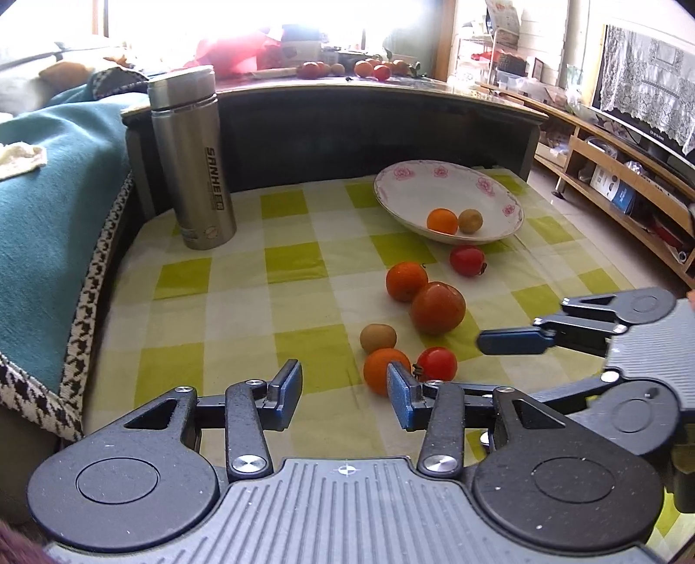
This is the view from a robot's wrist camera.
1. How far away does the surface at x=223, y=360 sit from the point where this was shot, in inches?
8.9 in.
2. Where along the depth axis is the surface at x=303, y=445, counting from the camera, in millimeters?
186 mm.
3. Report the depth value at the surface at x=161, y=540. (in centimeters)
3.5 cm.
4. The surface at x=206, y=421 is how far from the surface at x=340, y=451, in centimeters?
11.6 cm.
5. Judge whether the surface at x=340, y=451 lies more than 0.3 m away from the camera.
No.
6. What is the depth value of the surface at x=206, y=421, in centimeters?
9.2 cm.
